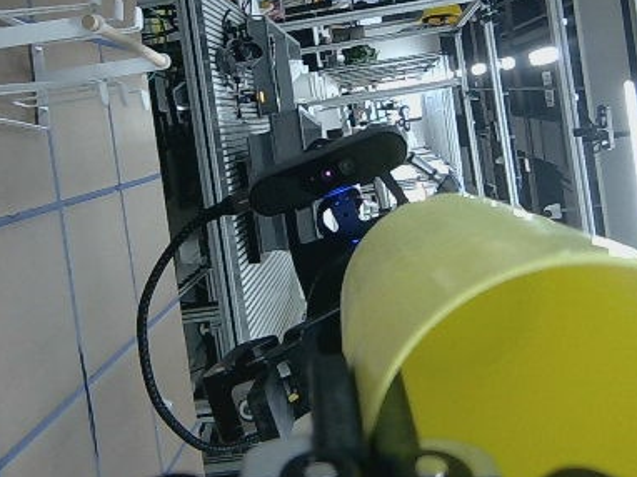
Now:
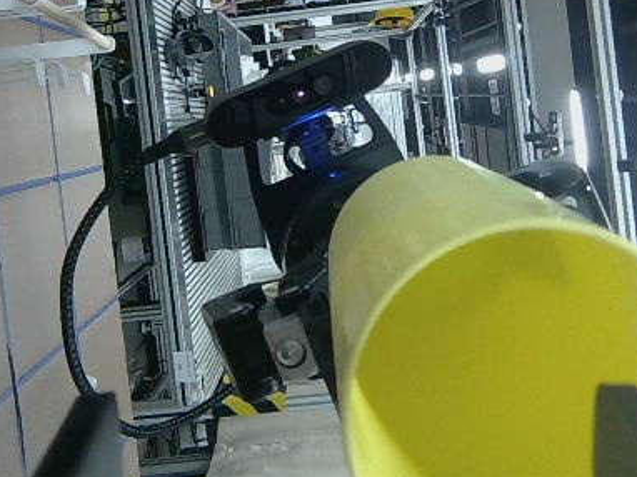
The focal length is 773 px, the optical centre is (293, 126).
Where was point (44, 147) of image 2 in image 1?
[106, 159]
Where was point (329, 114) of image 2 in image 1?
moved
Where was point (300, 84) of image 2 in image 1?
moved
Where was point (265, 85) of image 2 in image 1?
moved
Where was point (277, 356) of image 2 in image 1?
moved
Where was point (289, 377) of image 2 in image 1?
moved
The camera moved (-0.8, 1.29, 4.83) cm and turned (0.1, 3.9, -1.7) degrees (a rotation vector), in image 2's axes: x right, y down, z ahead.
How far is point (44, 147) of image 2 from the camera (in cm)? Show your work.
Match in image 1: (106, 159)
Lens distortion: small
Without the rotation = (106, 159) rotated by (-0.1, -3.9, 1.7) degrees = (48, 155)
Parallax in y = 155 − 147 = 8 px, too small to triangulate
Estimated depth ≈ 112.9 cm
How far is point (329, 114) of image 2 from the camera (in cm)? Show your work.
Match in image 1: it moved, so can't triangulate
Estimated depth ≈ 33.6 cm
